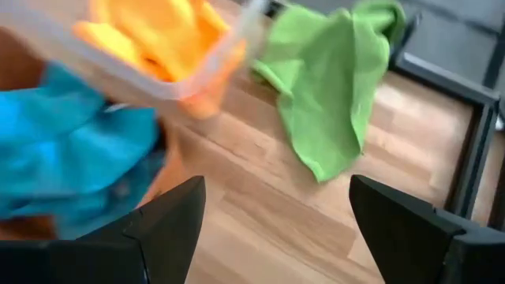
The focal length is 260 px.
> Would nudging the camera leftward bring the orange towel @ (160, 34) closer to the middle of the view?
yes
> If the robot turned its wrist camera as little as possible so that the orange towel @ (160, 34) ended up dead centre, would it turn left or right?
left
